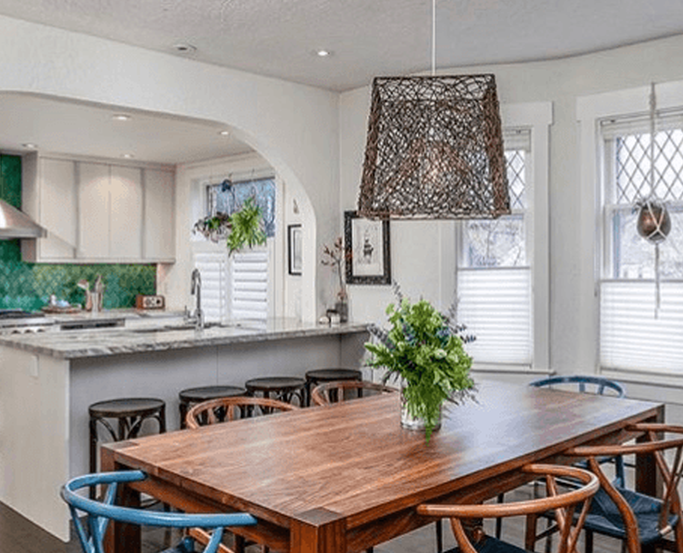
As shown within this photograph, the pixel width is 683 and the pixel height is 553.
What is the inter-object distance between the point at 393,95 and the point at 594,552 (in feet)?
7.89

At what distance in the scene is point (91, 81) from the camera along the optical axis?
405 centimetres

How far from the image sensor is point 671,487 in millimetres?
2527

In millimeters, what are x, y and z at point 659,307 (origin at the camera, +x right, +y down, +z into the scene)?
(1868, 181, 4173)

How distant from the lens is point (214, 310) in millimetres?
7666

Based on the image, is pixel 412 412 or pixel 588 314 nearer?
pixel 412 412

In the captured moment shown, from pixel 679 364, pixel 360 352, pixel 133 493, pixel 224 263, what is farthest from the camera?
pixel 224 263

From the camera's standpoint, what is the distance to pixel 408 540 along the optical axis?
363 cm

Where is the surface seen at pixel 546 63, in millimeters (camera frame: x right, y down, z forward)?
(1310, -1358, 4529)

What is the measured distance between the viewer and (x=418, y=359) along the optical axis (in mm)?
2483

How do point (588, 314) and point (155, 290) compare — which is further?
point (155, 290)

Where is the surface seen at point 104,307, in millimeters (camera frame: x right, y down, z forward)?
(-2556, 332, 7806)

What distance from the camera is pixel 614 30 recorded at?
3923 mm

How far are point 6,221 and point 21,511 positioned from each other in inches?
130

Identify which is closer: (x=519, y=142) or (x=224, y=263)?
(x=519, y=142)

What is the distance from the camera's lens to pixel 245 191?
7.33 metres

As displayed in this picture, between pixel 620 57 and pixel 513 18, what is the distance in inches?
36.1

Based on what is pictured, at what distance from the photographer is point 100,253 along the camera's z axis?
7.48 metres

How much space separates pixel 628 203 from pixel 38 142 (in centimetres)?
512

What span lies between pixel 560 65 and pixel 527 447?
2907 millimetres

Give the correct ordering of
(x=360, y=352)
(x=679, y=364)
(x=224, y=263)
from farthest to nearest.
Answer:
(x=224, y=263) > (x=360, y=352) > (x=679, y=364)

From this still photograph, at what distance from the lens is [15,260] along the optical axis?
23.4 ft

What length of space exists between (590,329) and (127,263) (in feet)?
17.3
